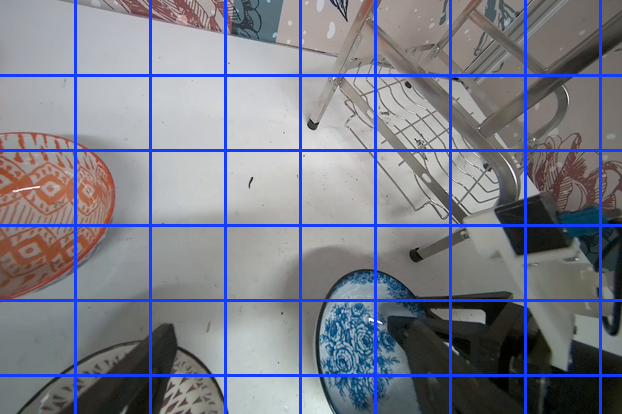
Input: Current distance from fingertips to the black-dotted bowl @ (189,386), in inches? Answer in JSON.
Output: {"value_in": 4.7}
